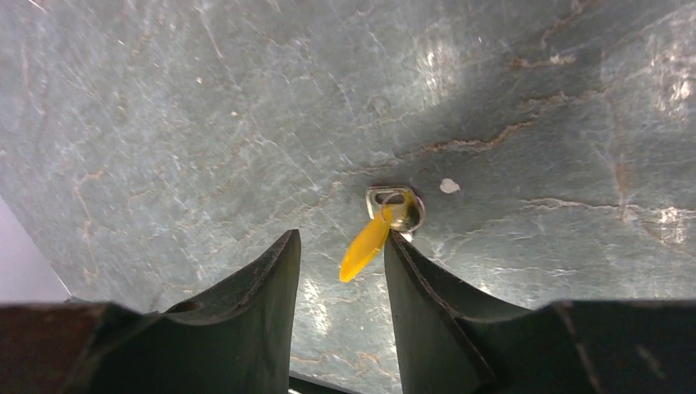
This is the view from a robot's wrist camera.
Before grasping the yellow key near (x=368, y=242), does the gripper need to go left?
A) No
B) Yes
A)
